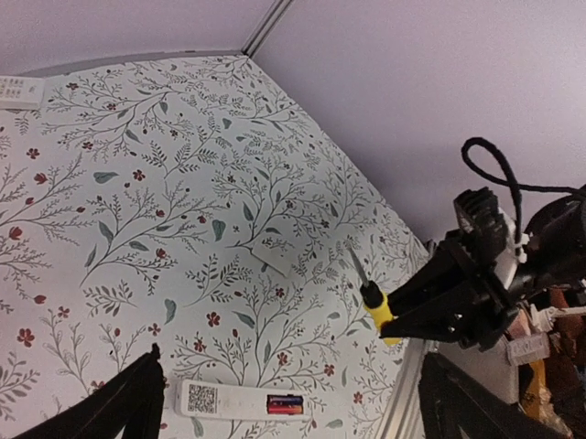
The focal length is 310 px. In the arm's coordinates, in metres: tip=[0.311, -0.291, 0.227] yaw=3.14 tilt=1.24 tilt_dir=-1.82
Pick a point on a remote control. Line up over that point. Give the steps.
Remote control: pixel (220, 399)
Spot straight below the gripper: (148, 402)
Error right in the image ≈ 0.063 m
Error up in the image ≈ 0.015 m
Image right, in the arm's axes = (cos(yaw), sin(yaw)) = (cos(3.14), sin(3.14)) = (-1.000, 0.002)
Image up, in the arm's axes = (-sin(yaw), cos(yaw)) = (-0.002, -1.000)
Move = error right × image right + error up × image up = 0.063 × (-1.000, 0.002) + 0.015 × (-0.002, -1.000) = (-0.063, -0.015) m
Goal = tip + move = (0.311, -0.291) + (-0.063, -0.015) = (0.248, -0.306) m
Length of the move = √((-0.063)² + (-0.015)²) = 0.065 m
Lined up already (within 0.02 m)? 0.065 ≥ 0.02, so no
